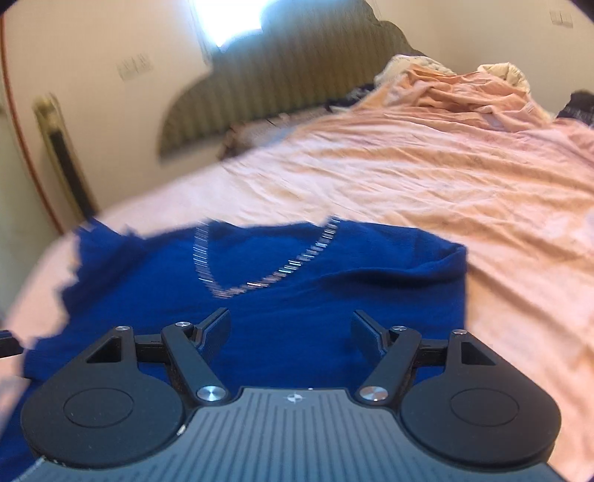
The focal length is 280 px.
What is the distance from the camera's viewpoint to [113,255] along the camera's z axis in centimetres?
30.0

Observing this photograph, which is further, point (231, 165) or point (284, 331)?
point (231, 165)

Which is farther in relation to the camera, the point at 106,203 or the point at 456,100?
the point at 106,203

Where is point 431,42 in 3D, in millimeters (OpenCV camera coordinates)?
(1100, -1662, 1557)

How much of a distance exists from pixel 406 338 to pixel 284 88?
5.138 ft

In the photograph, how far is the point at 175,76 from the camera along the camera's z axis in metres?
1.12

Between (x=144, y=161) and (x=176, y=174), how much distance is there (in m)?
0.19

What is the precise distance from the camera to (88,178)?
113.2cm

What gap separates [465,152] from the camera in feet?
1.27

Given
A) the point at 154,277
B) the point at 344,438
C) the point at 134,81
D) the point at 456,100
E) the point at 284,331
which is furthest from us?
the point at 134,81

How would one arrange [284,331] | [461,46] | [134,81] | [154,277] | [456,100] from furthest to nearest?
[461,46] → [134,81] → [456,100] → [154,277] → [284,331]

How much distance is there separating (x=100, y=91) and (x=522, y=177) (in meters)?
1.64

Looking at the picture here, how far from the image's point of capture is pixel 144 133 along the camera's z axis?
118.1 cm

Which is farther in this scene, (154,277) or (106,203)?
(106,203)

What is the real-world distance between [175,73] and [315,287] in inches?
56.39

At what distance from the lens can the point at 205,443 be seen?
4.0 centimetres

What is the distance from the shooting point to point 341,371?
16.3 cm

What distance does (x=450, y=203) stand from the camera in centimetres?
29.0

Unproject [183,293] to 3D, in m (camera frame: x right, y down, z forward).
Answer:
(-0.112, 0.044, 0.259)

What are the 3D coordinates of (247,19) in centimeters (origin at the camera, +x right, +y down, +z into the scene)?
(-26.5, -126.5, 111.4)

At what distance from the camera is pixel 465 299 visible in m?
0.18

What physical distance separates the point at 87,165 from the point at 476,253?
160.5 centimetres

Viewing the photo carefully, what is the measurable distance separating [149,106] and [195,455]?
1521 millimetres
